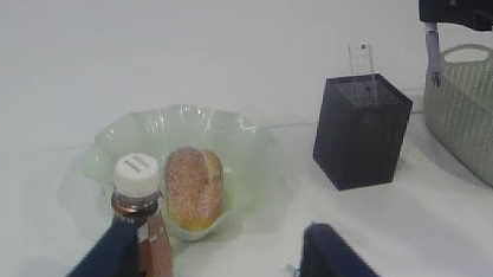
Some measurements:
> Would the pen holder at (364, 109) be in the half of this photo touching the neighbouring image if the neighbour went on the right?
yes
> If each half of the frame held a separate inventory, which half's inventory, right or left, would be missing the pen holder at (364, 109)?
left
